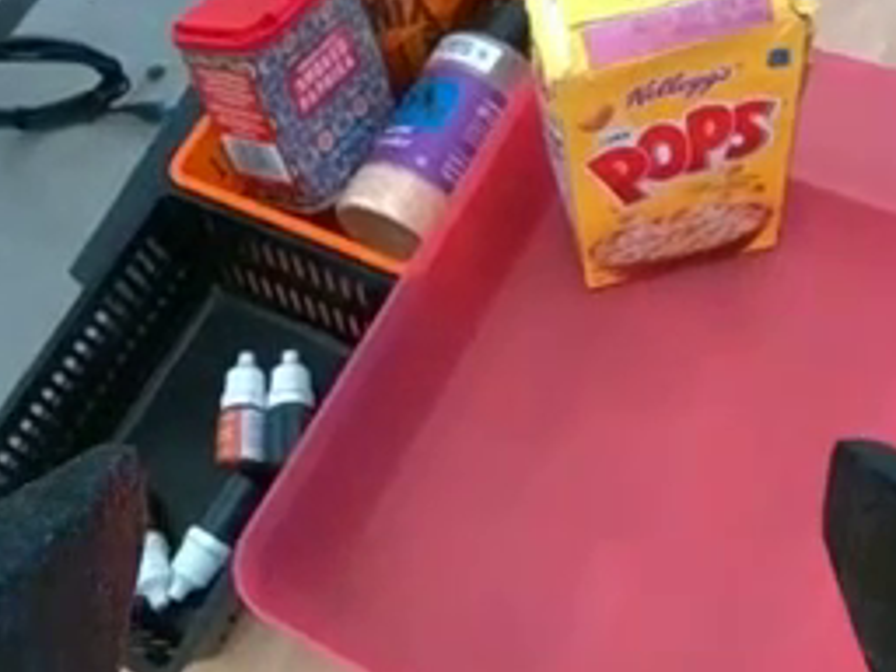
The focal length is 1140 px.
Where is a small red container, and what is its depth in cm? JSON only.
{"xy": [285, 61], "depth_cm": 40.7}
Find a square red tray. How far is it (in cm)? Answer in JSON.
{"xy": [747, 558], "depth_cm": 37.3}
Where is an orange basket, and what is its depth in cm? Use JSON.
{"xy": [341, 243], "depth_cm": 40.1}
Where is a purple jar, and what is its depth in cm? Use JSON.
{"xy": [432, 152], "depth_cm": 42.0}
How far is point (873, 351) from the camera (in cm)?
39.5
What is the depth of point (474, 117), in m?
0.426
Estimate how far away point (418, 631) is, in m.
0.385
